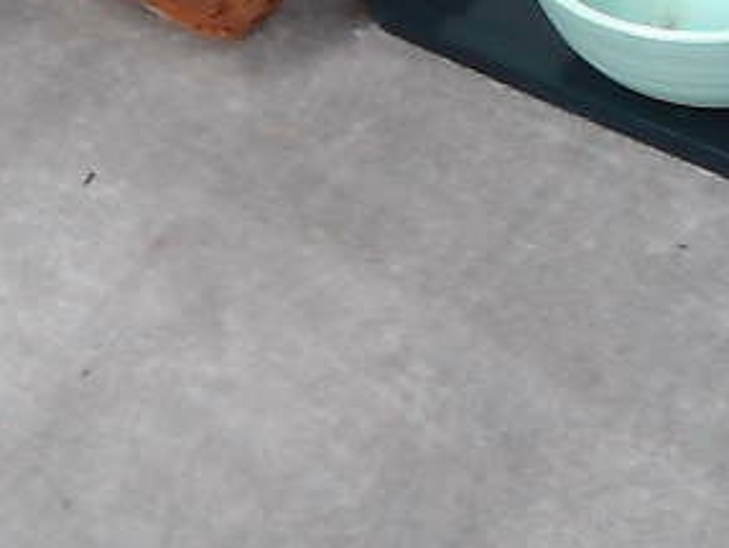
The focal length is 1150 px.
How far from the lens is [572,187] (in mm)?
344

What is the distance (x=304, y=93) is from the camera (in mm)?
391

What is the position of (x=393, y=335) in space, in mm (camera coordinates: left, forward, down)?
(-8, 331, 18)

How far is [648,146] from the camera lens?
1.132 feet

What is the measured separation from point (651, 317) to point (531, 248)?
4.0cm

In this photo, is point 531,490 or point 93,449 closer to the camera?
point 531,490

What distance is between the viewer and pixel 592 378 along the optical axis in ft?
1.01

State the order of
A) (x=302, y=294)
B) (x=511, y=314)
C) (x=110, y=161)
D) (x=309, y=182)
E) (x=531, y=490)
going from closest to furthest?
(x=531, y=490), (x=511, y=314), (x=302, y=294), (x=309, y=182), (x=110, y=161)

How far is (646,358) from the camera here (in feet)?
1.01

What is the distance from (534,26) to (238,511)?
0.586ft

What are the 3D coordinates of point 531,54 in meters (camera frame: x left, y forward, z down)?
(-0.051, 0.369, -0.067)

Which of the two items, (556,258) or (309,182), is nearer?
(556,258)

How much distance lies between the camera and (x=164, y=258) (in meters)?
0.37

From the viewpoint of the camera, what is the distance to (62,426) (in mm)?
346

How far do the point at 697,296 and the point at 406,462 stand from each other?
89 millimetres

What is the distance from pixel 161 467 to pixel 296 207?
0.09 metres

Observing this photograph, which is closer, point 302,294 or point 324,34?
point 302,294

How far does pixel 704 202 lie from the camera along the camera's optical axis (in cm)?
32.9

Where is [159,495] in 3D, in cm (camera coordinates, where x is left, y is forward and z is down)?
(5.9, 32.4, 6.4)

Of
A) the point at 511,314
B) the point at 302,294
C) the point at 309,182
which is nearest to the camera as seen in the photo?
the point at 511,314

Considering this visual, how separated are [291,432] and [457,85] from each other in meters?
0.13

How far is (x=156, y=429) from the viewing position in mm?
336

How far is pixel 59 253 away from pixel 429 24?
0.14m
